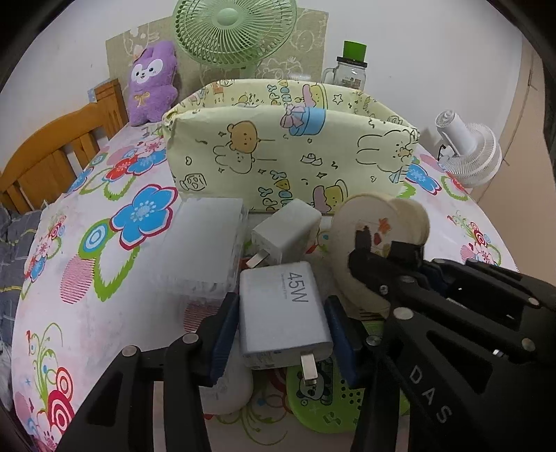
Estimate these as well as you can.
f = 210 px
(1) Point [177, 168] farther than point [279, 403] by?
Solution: Around 45 mm
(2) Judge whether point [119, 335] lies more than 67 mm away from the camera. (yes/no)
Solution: Yes
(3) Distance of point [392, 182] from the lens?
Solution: Around 161 mm
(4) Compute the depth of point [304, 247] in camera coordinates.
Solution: Around 155 mm
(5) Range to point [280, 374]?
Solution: Around 115 mm
